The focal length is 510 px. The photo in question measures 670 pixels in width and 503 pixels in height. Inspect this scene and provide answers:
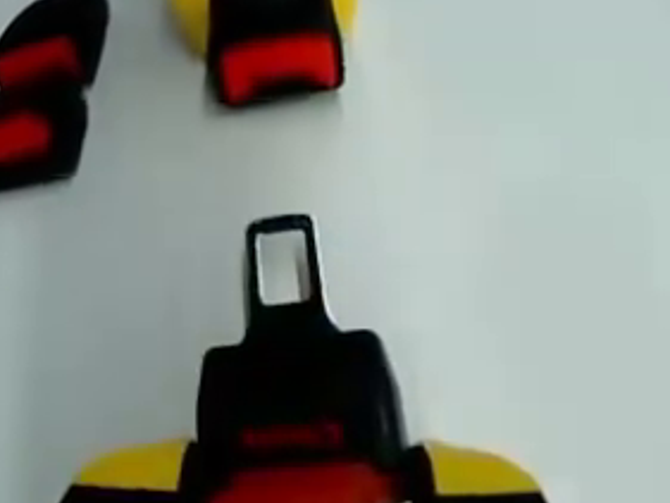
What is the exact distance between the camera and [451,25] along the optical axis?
0.732 feet

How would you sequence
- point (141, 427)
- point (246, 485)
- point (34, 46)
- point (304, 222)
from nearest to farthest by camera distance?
1. point (246, 485)
2. point (141, 427)
3. point (304, 222)
4. point (34, 46)

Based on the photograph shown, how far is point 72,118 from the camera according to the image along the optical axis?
0.577 ft

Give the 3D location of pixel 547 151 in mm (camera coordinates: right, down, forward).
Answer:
(84, -38, 183)

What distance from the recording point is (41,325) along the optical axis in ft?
0.490

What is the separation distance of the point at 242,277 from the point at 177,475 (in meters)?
0.080

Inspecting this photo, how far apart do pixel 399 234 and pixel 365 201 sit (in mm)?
17

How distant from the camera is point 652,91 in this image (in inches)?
7.97

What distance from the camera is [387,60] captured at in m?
0.209

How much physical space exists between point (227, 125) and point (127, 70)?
6.9cm

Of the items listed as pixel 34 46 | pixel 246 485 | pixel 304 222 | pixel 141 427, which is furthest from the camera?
pixel 34 46

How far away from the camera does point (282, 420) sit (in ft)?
0.354

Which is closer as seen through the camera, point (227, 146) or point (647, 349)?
point (647, 349)

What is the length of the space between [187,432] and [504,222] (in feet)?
0.401

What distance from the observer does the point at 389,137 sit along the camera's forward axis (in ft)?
0.613

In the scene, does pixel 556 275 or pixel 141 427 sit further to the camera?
pixel 556 275

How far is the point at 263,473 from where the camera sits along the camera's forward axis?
0.102 metres

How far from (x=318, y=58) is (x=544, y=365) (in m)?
0.131

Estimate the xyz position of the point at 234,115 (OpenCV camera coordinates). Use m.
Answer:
(-0.040, -0.054, 0.194)

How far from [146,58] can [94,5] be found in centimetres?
4.2

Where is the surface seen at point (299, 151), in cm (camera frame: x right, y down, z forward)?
(-1.3, -3.7, 18.4)

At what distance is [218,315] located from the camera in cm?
15.2

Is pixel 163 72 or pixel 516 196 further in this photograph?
pixel 163 72
